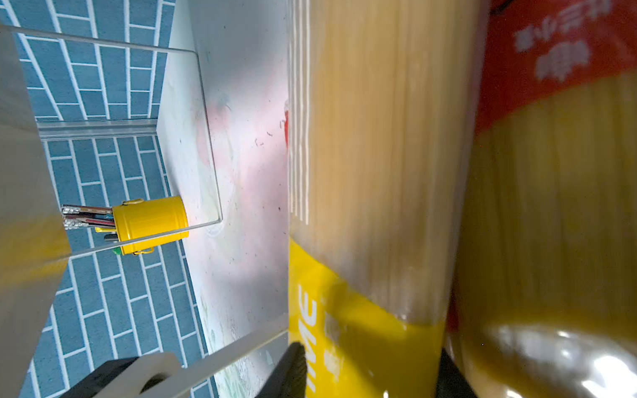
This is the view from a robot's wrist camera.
**Where along the depth axis is the spot at pixel (209, 155), counting from the camera?**
That's 42 cm.

**Where along the depth axis is the spot at pixel (223, 334), counting from the camera?**
That's 54 cm.

**Where along the depth axis is the spot at pixel (119, 286), counting from the camera?**
That's 74 cm.

**Where along the depth axis is the spot at pixel (245, 74), counting from the camera?**
That's 26 cm.

